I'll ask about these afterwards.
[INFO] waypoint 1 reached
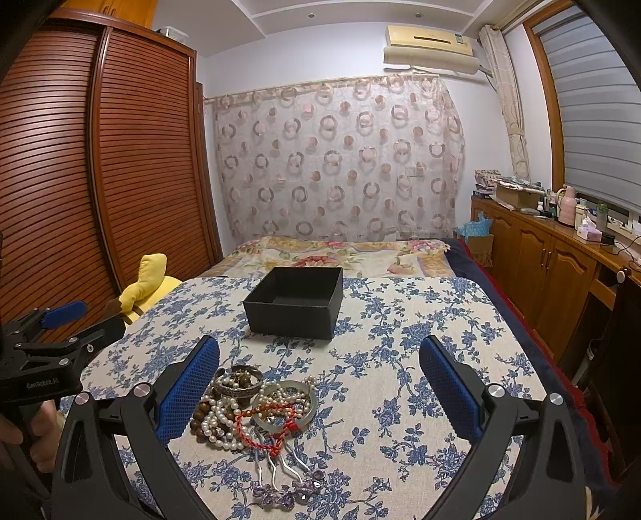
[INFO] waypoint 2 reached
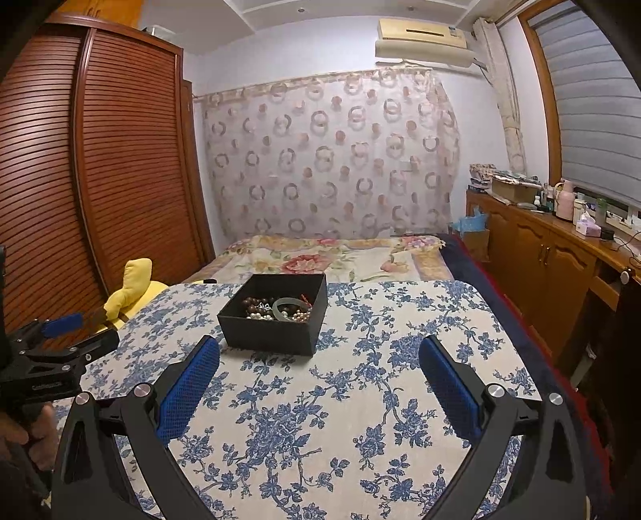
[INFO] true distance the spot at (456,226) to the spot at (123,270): 2.147 m
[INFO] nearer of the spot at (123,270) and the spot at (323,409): the spot at (323,409)
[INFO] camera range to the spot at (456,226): 1.723 m
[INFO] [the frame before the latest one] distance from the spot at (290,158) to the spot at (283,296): 1.930 m
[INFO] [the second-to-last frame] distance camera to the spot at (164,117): 0.893 m
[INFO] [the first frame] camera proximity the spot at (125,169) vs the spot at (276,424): the spot at (276,424)
